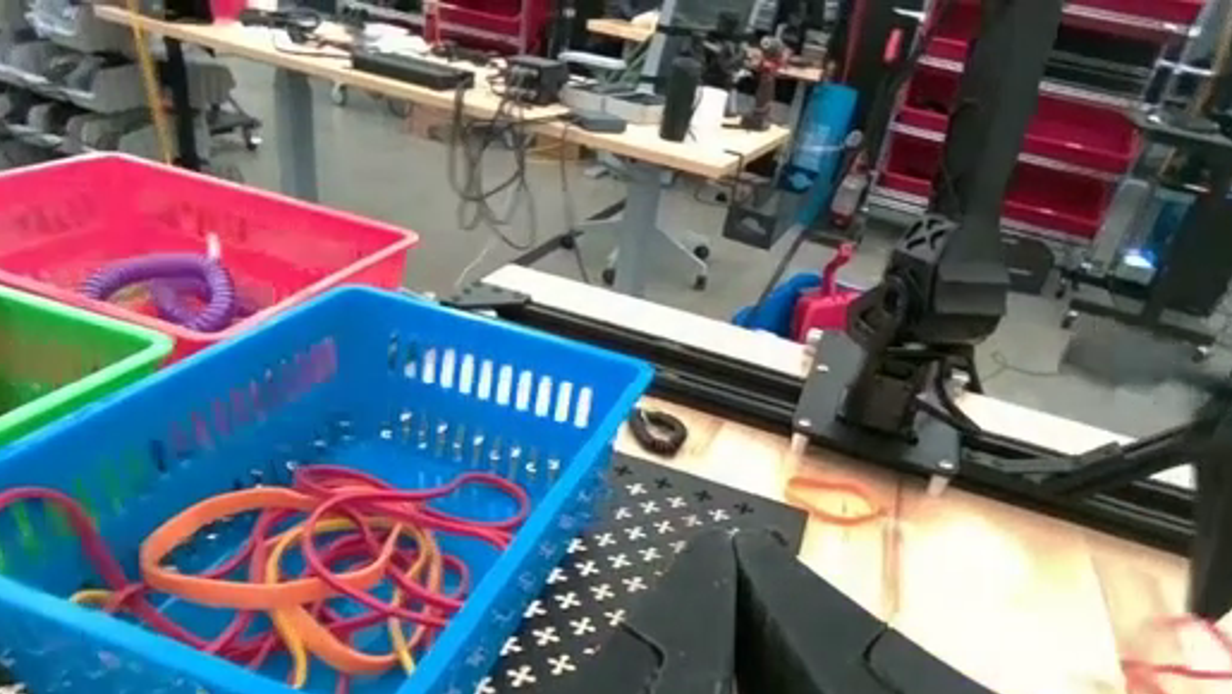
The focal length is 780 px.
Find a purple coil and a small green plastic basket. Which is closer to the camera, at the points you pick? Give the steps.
Purple coil: pixel (159, 266), depth ≈ 29.2 cm
Small green plastic basket: pixel (58, 355), depth ≈ 22.0 cm
Depths: 22.0 < 29.2
Closer: small green plastic basket
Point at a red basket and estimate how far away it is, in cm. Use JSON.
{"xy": [41, 223], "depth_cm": 30.4}
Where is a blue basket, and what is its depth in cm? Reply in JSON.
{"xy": [407, 391], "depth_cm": 26.8}
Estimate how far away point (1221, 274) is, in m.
3.400
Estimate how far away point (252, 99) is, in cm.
339.4
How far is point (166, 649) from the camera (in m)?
0.129
